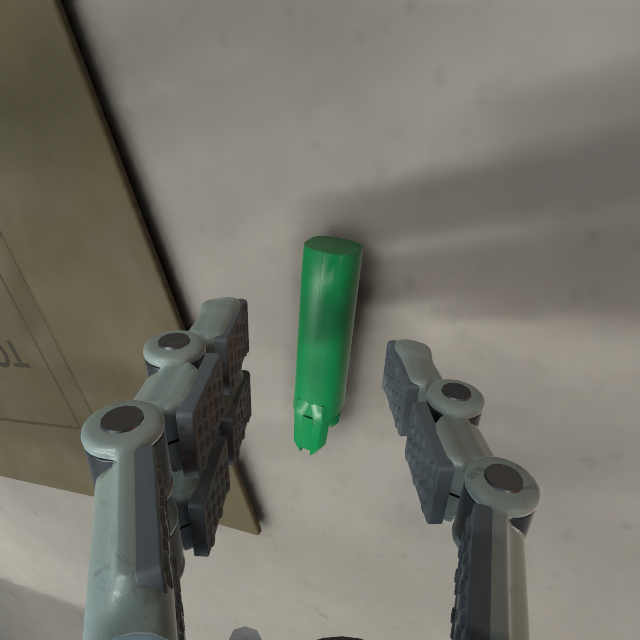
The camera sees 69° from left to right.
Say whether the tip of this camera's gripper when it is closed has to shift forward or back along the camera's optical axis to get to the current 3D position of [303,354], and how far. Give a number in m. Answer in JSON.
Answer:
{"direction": "forward", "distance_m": 0.048}

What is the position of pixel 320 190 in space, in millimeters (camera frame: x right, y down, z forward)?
(0, -51, 182)

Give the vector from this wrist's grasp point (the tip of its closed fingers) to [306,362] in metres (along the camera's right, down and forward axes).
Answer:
(-0.005, 0.001, 0.049)

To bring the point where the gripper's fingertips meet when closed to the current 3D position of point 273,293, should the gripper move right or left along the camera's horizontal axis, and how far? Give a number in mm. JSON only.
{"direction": "left", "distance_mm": 21}

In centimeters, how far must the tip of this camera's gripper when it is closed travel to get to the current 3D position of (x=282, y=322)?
7.8

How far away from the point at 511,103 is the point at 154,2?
0.137m

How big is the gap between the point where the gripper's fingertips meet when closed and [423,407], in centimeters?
3.9

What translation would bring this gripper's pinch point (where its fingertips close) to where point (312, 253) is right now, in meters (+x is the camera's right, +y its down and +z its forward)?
(-0.002, -0.042, 0.027)

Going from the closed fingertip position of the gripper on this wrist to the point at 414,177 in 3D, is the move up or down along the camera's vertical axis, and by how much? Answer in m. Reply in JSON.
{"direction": "up", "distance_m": 0.068}

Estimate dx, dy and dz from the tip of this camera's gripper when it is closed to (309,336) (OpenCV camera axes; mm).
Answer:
(-3, -11, 43)

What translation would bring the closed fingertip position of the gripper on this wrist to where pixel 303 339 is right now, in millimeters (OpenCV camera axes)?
(-6, -9, 45)

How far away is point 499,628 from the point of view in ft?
0.230

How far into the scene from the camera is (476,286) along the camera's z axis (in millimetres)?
174

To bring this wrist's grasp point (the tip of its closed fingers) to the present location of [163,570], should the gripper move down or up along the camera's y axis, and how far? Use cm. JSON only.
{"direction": "down", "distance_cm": 1.7}

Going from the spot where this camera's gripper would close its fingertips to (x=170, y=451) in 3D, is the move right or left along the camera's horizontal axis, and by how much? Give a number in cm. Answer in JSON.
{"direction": "left", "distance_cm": 3.1}

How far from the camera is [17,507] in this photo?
466 mm

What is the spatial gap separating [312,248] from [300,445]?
0.308ft

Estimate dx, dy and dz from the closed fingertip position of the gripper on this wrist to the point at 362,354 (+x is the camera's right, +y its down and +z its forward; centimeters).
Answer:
(2.0, -0.2, 6.5)

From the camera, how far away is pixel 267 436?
0.858ft
